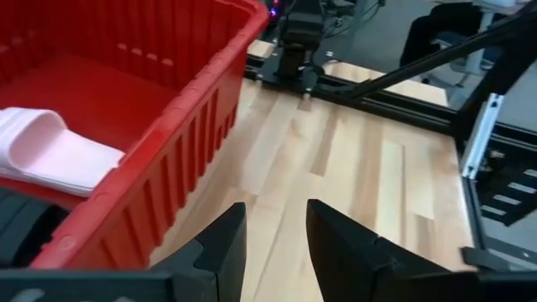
the light pink slide near <22, 147> lateral offset (m; use signs: + is right) = -0.31
the light pink slide near <22, 147> observed depth (m) = 0.38
